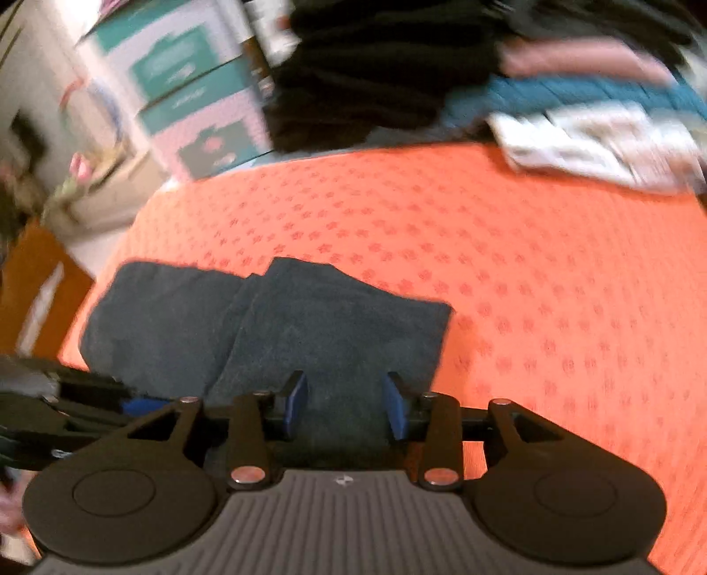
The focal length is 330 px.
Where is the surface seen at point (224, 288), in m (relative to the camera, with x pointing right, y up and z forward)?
(-0.107, 0.011, 0.278)

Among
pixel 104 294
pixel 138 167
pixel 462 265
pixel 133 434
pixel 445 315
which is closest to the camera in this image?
pixel 133 434

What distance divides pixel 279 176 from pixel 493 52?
28.6 centimetres

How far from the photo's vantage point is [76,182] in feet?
7.747

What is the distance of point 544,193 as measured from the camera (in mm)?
264

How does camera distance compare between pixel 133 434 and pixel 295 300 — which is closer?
pixel 133 434

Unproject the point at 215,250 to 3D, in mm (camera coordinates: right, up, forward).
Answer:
(-142, 55, 338)

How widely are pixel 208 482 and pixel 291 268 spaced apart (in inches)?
7.12

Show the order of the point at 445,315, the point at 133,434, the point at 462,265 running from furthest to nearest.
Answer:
the point at 462,265 > the point at 445,315 > the point at 133,434

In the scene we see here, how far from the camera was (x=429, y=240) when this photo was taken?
0.269 meters

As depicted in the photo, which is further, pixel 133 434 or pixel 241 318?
pixel 241 318

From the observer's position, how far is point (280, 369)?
20.1cm

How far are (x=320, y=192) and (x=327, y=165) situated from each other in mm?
52

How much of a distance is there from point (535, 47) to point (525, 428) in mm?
331

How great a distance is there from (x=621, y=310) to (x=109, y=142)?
374.8cm

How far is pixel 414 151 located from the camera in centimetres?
34.4

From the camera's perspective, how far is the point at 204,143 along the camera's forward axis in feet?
1.311

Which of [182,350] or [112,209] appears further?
[112,209]

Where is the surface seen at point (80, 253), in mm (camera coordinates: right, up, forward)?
(-2635, 473, 2461)

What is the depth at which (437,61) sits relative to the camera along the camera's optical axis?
0.781ft

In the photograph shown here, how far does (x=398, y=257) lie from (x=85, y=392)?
0.843 ft

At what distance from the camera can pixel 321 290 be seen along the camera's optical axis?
0.210 meters

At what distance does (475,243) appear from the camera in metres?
0.255
